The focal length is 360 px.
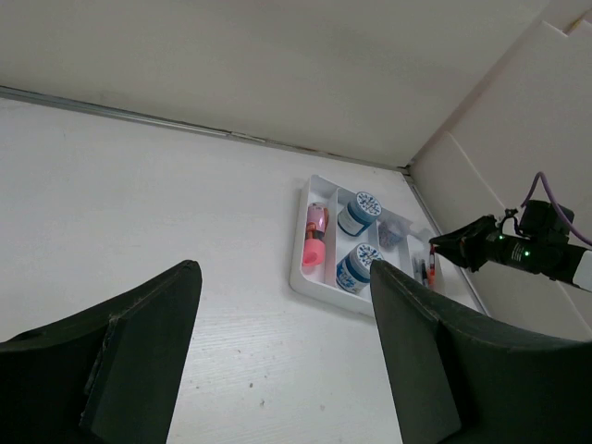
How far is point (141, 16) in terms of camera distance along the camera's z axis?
55.2 centimetres

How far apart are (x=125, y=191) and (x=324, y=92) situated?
45.3 cm

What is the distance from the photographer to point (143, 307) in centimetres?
9.5

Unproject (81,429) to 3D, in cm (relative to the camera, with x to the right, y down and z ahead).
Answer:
(-4.4, 4.1, 7.2)

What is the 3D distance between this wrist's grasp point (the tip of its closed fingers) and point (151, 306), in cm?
6.1

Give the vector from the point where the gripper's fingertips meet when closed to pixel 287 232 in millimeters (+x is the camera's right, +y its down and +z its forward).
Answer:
(-15, -6, 524)

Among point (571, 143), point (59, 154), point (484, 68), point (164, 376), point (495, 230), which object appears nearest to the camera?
point (164, 376)

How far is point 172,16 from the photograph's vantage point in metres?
0.565

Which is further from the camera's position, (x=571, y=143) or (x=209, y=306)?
(x=571, y=143)

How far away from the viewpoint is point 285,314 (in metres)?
0.564

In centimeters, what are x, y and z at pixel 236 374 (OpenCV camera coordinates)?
(-8.2, 19.3, 47.4)

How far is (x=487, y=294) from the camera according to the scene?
86.1 centimetres

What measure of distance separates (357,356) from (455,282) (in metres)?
0.371

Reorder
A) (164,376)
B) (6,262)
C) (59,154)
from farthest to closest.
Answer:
(59,154) > (6,262) > (164,376)

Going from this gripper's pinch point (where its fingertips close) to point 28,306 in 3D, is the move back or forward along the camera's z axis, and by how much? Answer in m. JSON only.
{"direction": "forward", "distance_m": 0.261}

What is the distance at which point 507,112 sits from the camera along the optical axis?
0.843m

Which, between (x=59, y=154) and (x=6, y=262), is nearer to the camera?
(x=6, y=262)

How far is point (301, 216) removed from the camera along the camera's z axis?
68.4 cm

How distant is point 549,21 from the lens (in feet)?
2.592

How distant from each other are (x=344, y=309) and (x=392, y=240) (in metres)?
0.210

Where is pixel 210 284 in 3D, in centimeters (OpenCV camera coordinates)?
(-13.0, 8.4, 53.5)

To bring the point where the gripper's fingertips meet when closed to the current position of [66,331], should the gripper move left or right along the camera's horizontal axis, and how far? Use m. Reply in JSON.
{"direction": "left", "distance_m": 0.043}

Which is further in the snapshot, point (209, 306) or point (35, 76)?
point (35, 76)

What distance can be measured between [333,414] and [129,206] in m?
0.427

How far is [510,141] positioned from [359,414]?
0.695 m

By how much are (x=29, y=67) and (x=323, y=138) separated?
22.93 inches

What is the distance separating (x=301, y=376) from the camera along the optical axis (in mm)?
514
